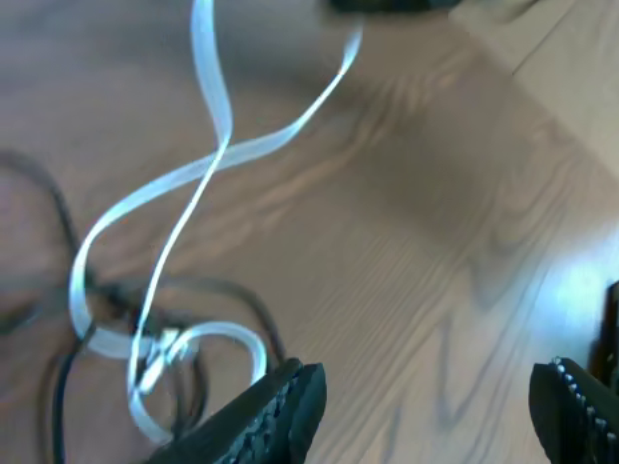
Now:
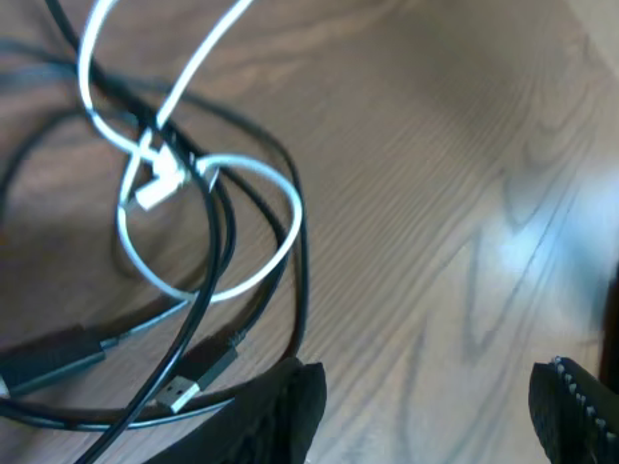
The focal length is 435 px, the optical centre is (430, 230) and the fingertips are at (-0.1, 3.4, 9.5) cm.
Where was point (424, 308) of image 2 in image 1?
[400, 388]
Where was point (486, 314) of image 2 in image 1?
[459, 386]
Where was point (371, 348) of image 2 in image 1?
[352, 427]
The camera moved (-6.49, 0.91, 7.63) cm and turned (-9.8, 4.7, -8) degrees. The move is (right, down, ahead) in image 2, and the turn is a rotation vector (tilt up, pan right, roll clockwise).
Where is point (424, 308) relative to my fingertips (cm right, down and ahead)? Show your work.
In image 1: (400, 388)
Lens distortion: small
Without the rotation = (400, 388) rotated by (9.8, -4.7, 8) degrees = (350, 302)
Parallax in x = 350 - 424 = -74 px
Pixels from centre = 350 - 430 = -80 px
Depth = (focal length * move right - pixels from centre * move ahead) / parallax = (435 * (-6.49) - (-80) * 7.63) / (-74) = (-2823.15 - (-610.4)) / (-74) = -2212.75 / (-74) = 29.9 cm
Right of the camera = (x - centre x) * depth / focal length = (424 - 430) * 29.9 / 435 = -0.4 cm
Down from the camera = (y - centre y) * depth / focal length = (308 - 230) * 29.9 / 435 = 5.4 cm
From the fingertips = (right, down, depth) - fingertips = (-0.4, 5.4, 29.9) - (-0.1, 3.4, 9.5) = (-0.3, 2.0, 20.4) cm
Between the fingers? no
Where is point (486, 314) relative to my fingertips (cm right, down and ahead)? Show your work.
In image 1: (459, 386)
Lens distortion: small
Without the rotation = (459, 386) rotated by (9.8, -4.7, 8) degrees = (407, 306)
Parallax in x = 407 - 486 = -79 px
Pixels from centre = 407 - 430 = -23 px
Depth = (focal length * move right - pixels from centre * move ahead) / parallax = (435 * (-6.49) - (-23) * 7.63) / (-79) = (-2823.15 - (-175.49)) / (-79) = -2647.66 / (-79) = 33.5 cm
Right of the camera = (x - centre x) * depth / focal length = (486 - 430) * 33.5 / 435 = 4.3 cm
Down from the camera = (y - centre y) * depth / focal length = (314 - 230) * 33.5 / 435 = 6.5 cm
From the fingertips = (right, down, depth) - fingertips = (4.3, 6.5, 33.5) - (-0.1, 3.4, 9.5) = (4.4, 3.1, 24.0) cm
Between the fingers? no
